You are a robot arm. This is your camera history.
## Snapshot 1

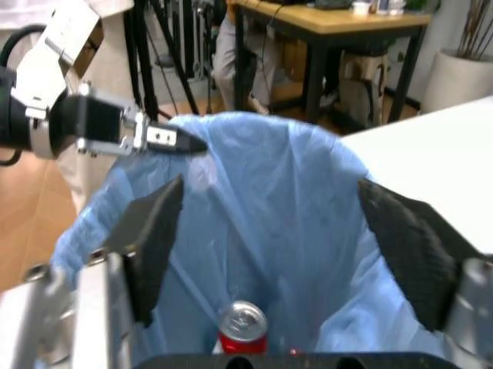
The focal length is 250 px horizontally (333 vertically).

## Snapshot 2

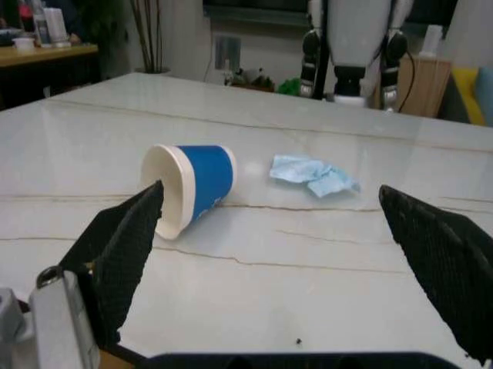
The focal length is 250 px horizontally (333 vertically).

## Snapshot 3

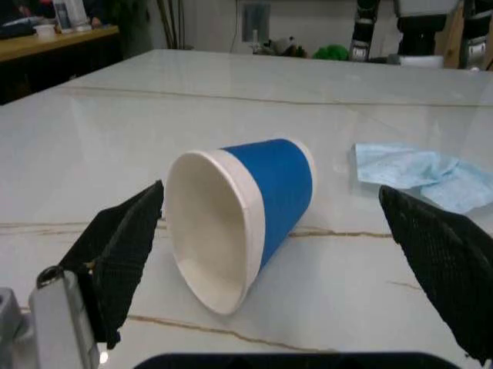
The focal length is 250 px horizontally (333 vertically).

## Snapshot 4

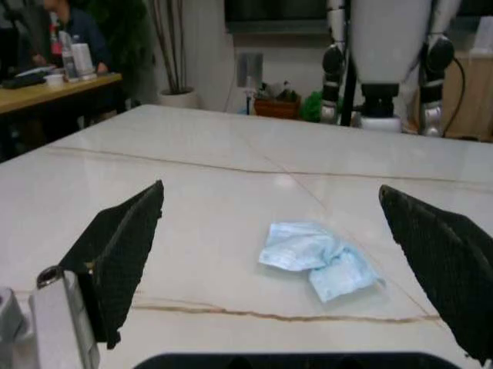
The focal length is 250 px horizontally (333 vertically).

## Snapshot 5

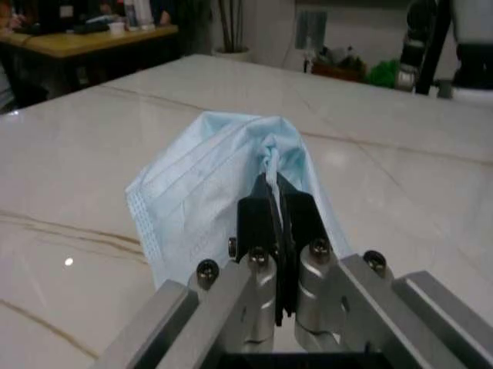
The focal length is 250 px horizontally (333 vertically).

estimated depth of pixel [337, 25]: 2.1m
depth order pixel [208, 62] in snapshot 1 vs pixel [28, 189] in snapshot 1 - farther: pixel [208, 62] in snapshot 1
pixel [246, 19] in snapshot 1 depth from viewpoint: 1.8m
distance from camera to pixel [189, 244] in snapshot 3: 0.2m
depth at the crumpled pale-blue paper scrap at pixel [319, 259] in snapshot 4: 0.3m
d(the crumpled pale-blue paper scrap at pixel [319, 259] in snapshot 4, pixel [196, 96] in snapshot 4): 2.3m
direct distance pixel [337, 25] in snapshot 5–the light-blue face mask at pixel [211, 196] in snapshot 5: 2.3m
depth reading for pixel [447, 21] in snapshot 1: 2.1m
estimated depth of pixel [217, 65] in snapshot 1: 1.9m
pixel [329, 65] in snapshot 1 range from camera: 2.0m
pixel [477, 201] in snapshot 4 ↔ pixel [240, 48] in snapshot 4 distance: 2.2m
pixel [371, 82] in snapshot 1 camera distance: 1.7m
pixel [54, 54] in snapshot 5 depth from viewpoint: 1.2m
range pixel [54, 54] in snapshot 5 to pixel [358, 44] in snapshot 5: 2.1m
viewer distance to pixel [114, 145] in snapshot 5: 0.5m
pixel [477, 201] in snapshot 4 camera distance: 0.4m
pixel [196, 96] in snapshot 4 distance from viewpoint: 2.4m
